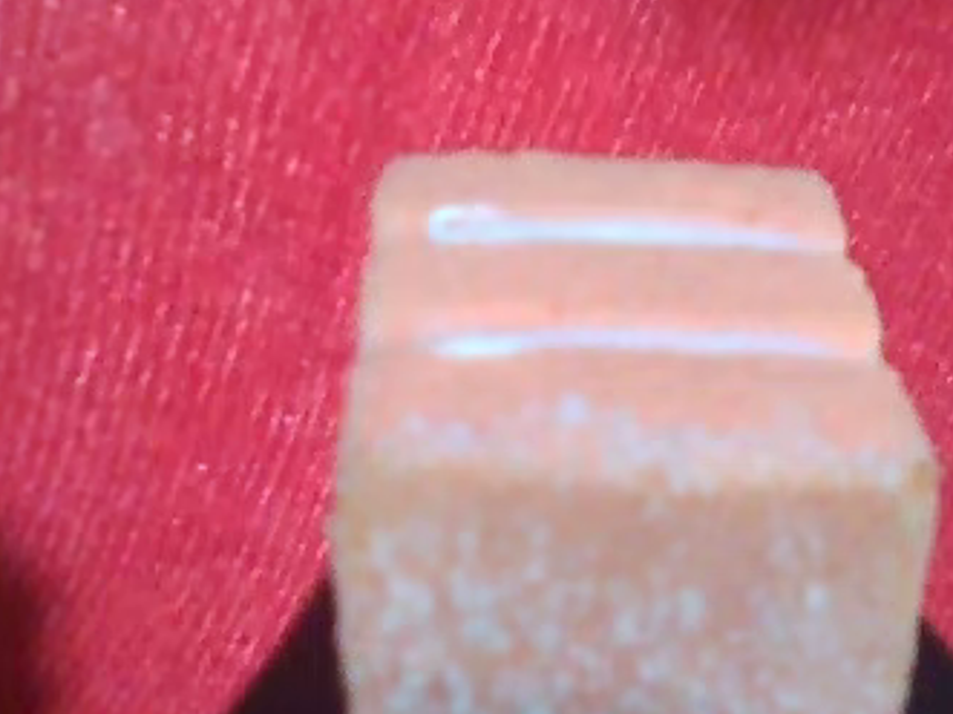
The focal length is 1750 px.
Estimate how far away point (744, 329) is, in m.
0.087
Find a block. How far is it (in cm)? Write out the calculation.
Pixel: (631, 528)
Edges: (329, 526), (934, 526)
Apparent size = 934 − 329 = 605 px
Physical size ≈ 2.7 cm
Depth = focal length × physical size / apparent size = 1750 × 2.7 / 605 = 7.8 cm
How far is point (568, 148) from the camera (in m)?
0.210
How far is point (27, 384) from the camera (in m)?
0.220
